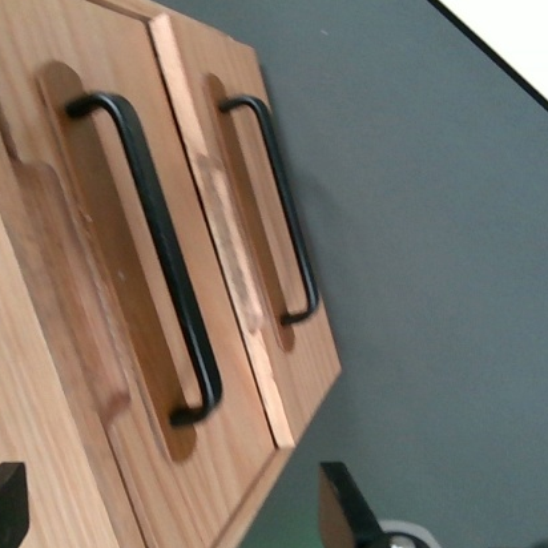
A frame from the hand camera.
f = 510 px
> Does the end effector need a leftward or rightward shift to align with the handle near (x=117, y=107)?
From what I can see, left.
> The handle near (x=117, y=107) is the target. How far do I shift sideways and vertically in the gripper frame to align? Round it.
Move the gripper 3 cm to the left and 13 cm up.
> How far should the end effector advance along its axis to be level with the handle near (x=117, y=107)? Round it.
Estimated 9 cm.
